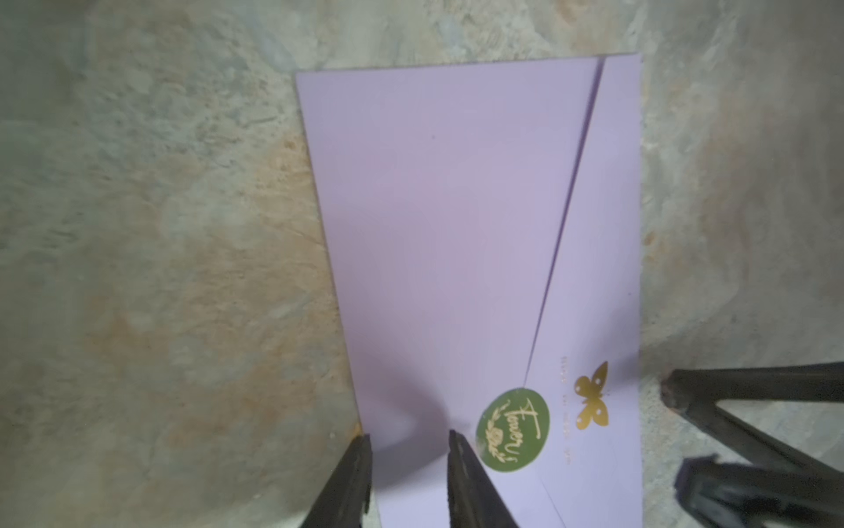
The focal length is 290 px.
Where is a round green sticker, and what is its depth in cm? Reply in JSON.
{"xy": [514, 422], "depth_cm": 10.5}
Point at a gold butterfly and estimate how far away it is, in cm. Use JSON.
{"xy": [587, 387], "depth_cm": 11.0}
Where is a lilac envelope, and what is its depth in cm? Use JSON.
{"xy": [476, 166], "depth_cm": 8.7}
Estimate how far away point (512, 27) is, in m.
0.083
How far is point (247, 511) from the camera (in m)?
0.088
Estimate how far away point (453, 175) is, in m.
0.086
